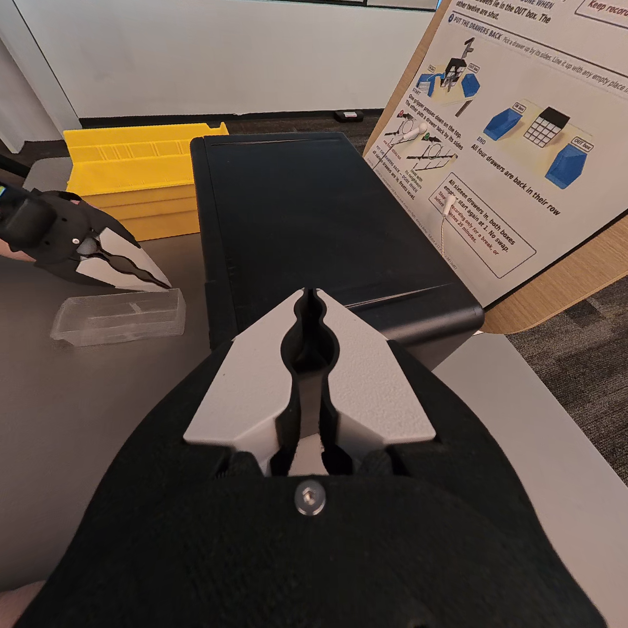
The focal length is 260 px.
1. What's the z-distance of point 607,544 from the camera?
~27.4 centimetres
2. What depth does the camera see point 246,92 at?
~236.0 centimetres
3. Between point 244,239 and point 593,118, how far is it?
~26.3 centimetres
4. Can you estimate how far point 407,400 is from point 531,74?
~30.9 centimetres
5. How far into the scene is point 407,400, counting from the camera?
~7.4 centimetres
